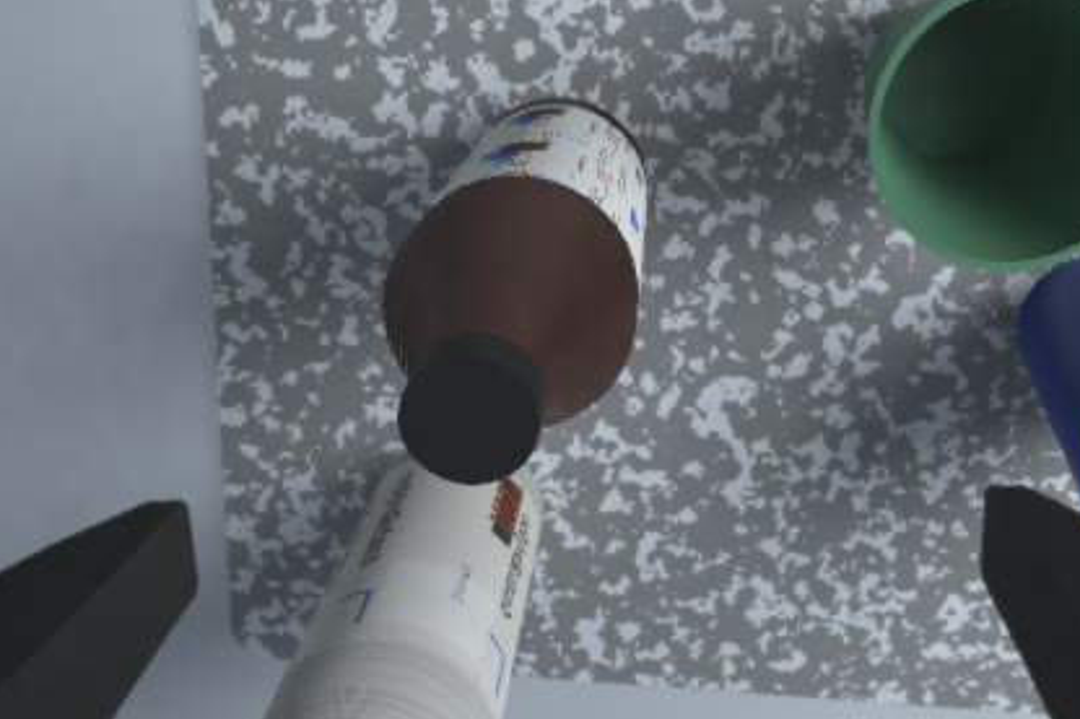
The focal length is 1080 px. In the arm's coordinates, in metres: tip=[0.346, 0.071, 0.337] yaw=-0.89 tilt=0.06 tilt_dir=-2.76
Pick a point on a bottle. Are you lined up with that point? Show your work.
Bottle: pixel (517, 289)
Where the gripper would land: (642, 118)
Offset right in the picture ≈ -0.025 m
Offset up in the picture ≈ -0.007 m
Picture right, in the arm's axes = (cos(yaw), sin(yaw)) = (cos(-0.89), sin(-0.89)) = (0.629, -0.777)
Picture up, in the arm's axes = (-sin(yaw), cos(yaw)) = (0.777, 0.629)
Move = offset right × picture right + offset up × picture up = -0.025 × (0.629, -0.777) + (-0.007) × (0.777, 0.629) = (-0.021, 0.015) m
New position = tip + move = (0.346, 0.071) + (-0.021, 0.015) = (0.325, 0.086) m
Length of the move = √((-0.021)² + 0.015²) = 0.026 m
Lined up (within 0.02 m)? 0.026 ≥ 0.02, so no
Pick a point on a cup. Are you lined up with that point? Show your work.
Cup: pixel (1016, 120)
Where the gripper would land: (642, 118)
Offset right in the picture ≈ 0.137 m
Offset up in the picture ≈ -0.001 m
Picture right, in the arm's axes = (cos(yaw), sin(yaw)) = (cos(-0.89), sin(-0.89)) = (0.629, -0.777)
Picture up, in the arm's axes = (-sin(yaw), cos(yaw)) = (0.777, 0.629)
Move = offset right × picture right + offset up × picture up = 0.137 × (0.629, -0.777) + (-0.001) × (0.777, 0.629) = (0.085, -0.107) m
New position = tip + move = (0.346, 0.071) + (0.085, -0.107) = (0.431, -0.036) m
Length of the move = √(0.085² + (-0.107)²) = 0.137 m
Lined up (within 0.02 m)? 0.137 ≥ 0.02, so no
